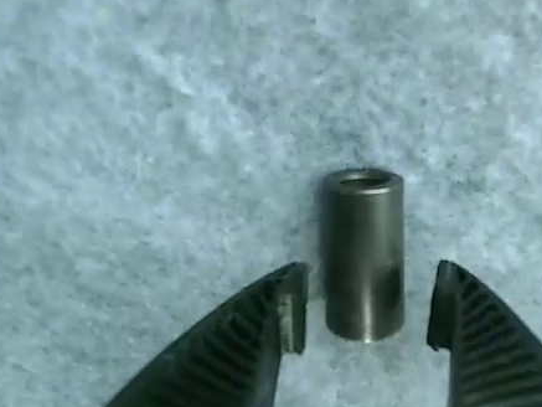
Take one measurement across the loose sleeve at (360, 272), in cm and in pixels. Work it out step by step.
Actual span ≈ 3.5 cm
Opposite edges: (360, 169), (360, 340)
Span in pixels = 340 - 169 = 171 px
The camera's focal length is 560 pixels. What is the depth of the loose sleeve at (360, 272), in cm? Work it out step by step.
Distance = focal length * actual span / span in pixels = 560 * 3.5 / 171 = 11.5 cm
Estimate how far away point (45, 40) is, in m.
0.118
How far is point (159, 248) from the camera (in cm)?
13.1
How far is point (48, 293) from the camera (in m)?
0.134
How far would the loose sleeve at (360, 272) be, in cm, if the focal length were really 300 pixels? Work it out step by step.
Distance = focal length * actual span / span in pixels = 300 * 3.5 / 171 = 6.1 cm
